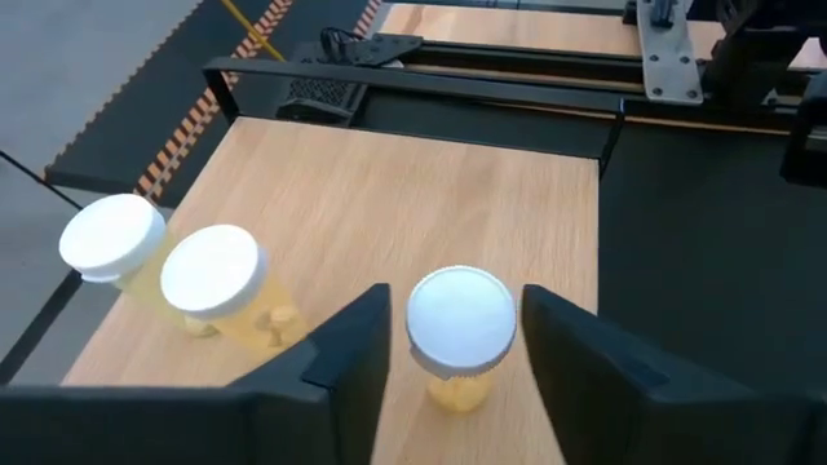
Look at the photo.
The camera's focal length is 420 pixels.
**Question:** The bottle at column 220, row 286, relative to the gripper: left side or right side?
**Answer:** That's left.

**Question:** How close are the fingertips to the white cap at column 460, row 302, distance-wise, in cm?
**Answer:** 0.7 cm in a straight line.

